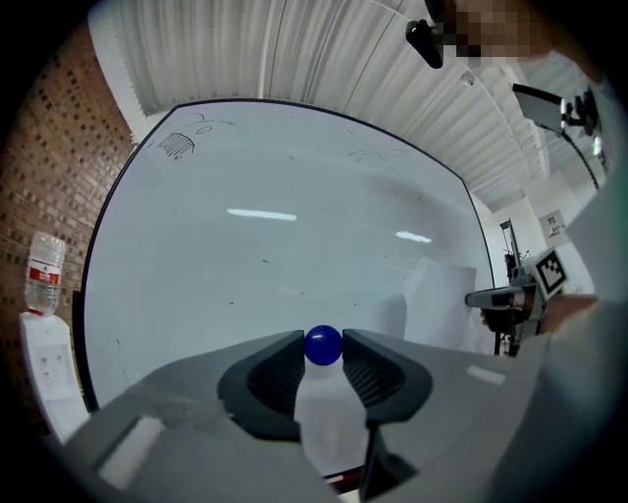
Comparing pixel (413, 227) with pixel (376, 269), the object at greater depth is pixel (413, 227).
From the viewpoint of this photo, the small blue ball at (323, 345) is 0.099 m away.
Pixel (206, 196) is at a depth of 0.186 m.
The camera's distance to pixel (405, 272) comes out to 0.246 m.
The distance between the lens and pixel (361, 313) is 0.208 m.
